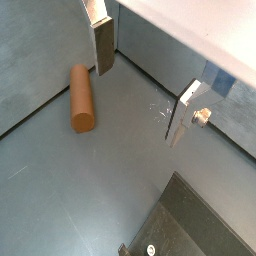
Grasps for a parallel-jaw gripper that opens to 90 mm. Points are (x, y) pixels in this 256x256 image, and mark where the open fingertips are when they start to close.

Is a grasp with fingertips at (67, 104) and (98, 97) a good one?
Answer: Yes

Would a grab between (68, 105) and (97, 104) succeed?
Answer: Yes

